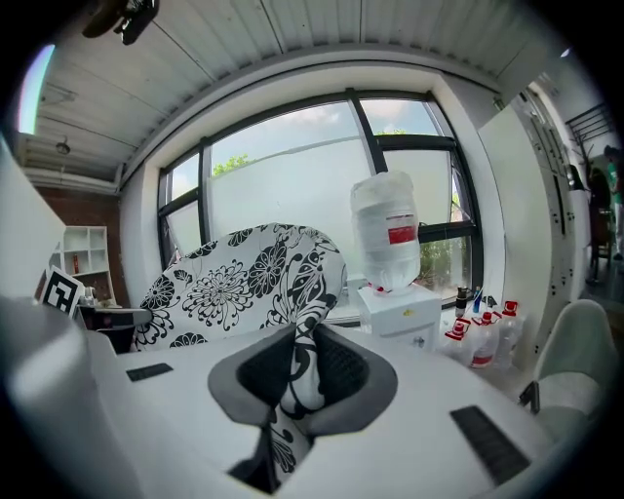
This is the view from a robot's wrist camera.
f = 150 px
**Question:** depth from camera for point (408, 191)
1: 22 cm
2: 47 cm
**Answer:** 2: 47 cm

**Question:** How much distance separates the camera from point (215, 174)?
1: 131 cm
2: 34 cm
3: 17 cm
4: 66 cm
**Answer:** 1: 131 cm

**Question:** which of point (199, 227) and point (393, 336) does the camera see from farther away
1: point (199, 227)
2: point (393, 336)
**Answer:** 1: point (199, 227)

**Question:** Depth to point (251, 183), please.
1: 67 cm
2: 125 cm
**Answer:** 2: 125 cm

**Question:** Is point (271, 169) more distant from the camera than 50 cm?
1: Yes
2: No
**Answer:** 1: Yes

**Question:** What's the z-distance of point (336, 204) from the camera?
1: 399 cm
2: 173 cm
3: 114 cm
4: 263 cm
**Answer:** 3: 114 cm

